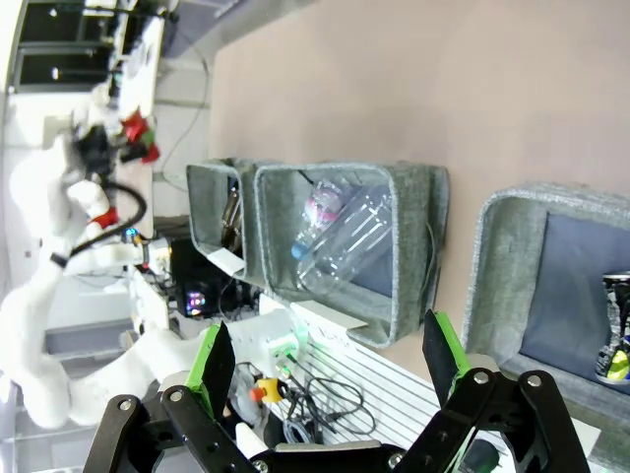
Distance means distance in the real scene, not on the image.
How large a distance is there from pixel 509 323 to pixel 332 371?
56.4 centimetres

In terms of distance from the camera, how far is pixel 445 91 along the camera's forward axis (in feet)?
1.337

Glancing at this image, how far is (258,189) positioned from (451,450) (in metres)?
0.532

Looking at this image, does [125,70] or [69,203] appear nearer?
[69,203]

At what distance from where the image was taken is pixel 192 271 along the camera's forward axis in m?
2.013

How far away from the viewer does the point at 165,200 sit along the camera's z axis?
2325 mm

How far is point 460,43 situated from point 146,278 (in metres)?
1.949

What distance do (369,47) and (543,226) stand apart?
36.6 cm

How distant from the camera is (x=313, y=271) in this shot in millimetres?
633

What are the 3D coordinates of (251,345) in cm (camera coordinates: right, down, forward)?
(-16.6, 26.5, 90.2)

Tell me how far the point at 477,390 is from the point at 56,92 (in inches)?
229.95

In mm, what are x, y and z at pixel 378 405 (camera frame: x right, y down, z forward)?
(141, 360, 737)

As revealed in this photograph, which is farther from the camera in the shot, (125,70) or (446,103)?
(125,70)

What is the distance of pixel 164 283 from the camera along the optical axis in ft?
6.064

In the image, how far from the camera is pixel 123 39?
328.8 cm

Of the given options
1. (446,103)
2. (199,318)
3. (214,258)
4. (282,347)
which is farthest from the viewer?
(199,318)

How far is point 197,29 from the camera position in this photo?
312.1cm

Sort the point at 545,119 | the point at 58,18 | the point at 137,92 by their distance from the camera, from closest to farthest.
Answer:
1. the point at 545,119
2. the point at 137,92
3. the point at 58,18

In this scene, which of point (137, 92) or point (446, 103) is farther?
point (137, 92)

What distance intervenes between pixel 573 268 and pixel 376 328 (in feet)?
0.883

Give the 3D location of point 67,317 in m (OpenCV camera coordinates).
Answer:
(-3.533, 1.062, 4.202)

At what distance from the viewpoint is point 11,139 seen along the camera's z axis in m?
3.614

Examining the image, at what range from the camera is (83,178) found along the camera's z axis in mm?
597
